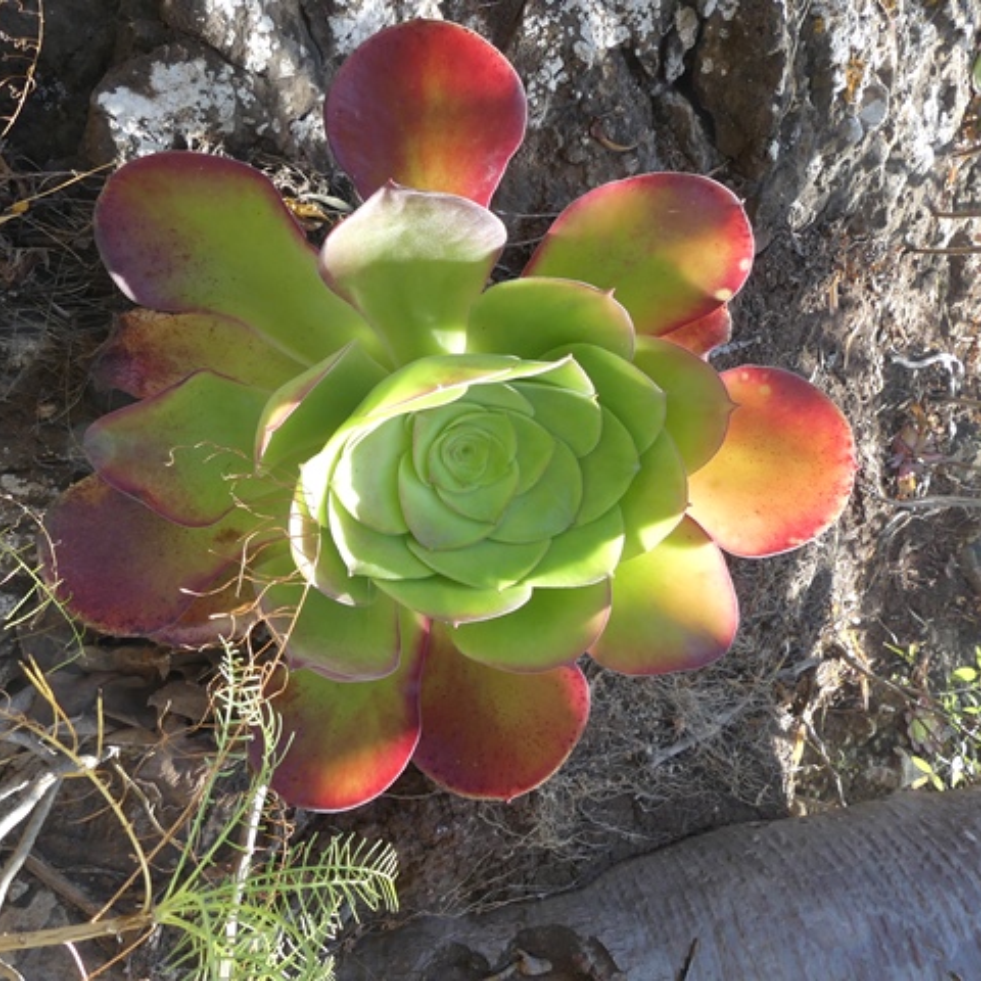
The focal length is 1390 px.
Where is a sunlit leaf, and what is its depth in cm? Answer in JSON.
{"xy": [426, 111], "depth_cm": 58.9}
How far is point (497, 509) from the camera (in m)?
0.59
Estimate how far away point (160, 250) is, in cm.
58.9
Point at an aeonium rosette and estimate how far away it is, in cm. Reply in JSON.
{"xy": [434, 432], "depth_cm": 59.2}
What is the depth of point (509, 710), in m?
0.62
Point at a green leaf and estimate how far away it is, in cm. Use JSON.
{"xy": [221, 252], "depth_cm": 59.8}
